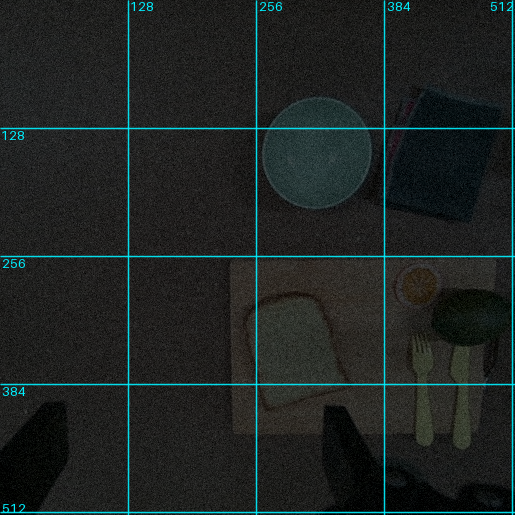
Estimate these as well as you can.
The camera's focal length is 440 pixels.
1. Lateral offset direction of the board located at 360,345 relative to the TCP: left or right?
Right.
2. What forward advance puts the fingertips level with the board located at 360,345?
15.0 inches.
